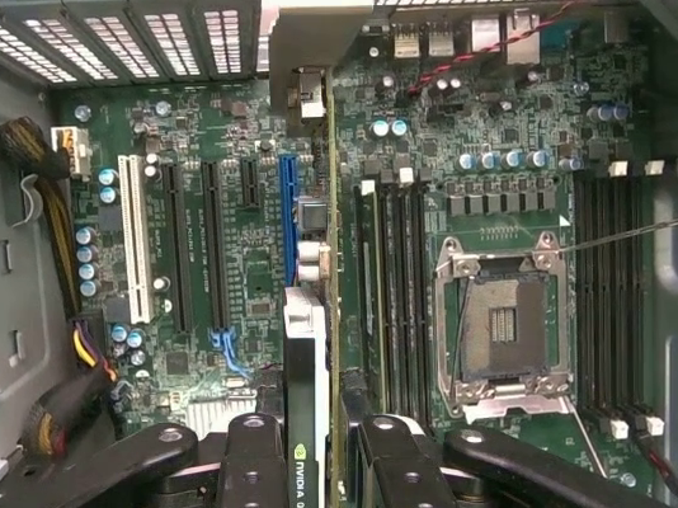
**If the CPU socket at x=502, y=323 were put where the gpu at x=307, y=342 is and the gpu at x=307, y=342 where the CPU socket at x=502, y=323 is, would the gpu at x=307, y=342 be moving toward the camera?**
no

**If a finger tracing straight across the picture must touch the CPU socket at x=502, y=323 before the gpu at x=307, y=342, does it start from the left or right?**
right

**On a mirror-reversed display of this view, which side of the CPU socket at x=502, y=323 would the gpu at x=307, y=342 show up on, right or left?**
right

